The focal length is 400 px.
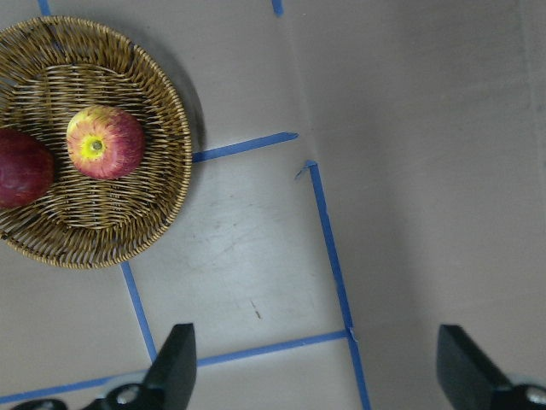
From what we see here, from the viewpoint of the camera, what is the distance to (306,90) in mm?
414

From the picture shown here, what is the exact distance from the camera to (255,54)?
40.8 centimetres

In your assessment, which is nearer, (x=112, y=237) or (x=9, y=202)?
(x=9, y=202)

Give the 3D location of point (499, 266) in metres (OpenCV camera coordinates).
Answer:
(0.245, 0.070, 0.445)

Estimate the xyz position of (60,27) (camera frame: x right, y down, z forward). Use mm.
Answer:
(-208, -167, 375)

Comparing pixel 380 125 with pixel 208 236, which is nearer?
pixel 380 125

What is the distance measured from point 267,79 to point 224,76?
0.044m

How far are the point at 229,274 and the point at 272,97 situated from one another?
20.2 cm

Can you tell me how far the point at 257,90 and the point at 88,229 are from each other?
23.9cm

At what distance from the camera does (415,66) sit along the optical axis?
0.406 m

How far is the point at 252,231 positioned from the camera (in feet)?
1.460

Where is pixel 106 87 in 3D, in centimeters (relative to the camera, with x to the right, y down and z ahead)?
(-18.1, -12.1, 41.3)

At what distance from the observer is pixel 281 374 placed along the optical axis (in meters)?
0.478

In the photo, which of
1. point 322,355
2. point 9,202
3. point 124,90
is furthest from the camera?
point 322,355

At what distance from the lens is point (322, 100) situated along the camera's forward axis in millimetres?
416

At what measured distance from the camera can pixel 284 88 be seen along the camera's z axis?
1.359ft

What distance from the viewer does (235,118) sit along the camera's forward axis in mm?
422

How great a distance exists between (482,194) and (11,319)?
0.562 meters

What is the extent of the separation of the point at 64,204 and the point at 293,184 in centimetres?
25.1

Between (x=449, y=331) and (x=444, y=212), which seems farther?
(x=444, y=212)

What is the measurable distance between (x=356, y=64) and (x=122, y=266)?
0.340m

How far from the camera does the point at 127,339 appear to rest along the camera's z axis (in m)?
0.474

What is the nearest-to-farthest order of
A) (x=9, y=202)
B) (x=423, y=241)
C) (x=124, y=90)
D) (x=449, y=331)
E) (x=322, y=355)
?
(x=449, y=331) → (x=9, y=202) → (x=124, y=90) → (x=423, y=241) → (x=322, y=355)
